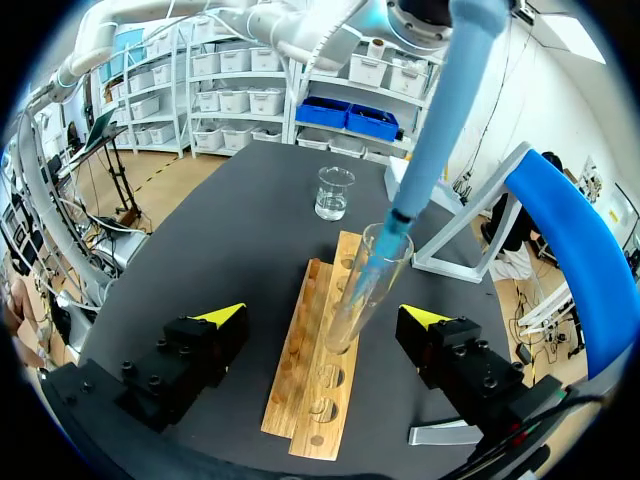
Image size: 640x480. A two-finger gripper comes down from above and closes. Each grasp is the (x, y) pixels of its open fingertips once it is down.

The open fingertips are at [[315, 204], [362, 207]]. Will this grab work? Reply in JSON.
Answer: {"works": false, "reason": "slips"}

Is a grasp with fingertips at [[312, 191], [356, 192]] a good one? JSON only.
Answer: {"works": true}

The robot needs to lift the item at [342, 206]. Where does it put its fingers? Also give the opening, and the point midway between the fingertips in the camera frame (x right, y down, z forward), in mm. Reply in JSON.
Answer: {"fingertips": [[311, 185], [356, 194]], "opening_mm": 84, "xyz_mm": [18, -80, 380]}

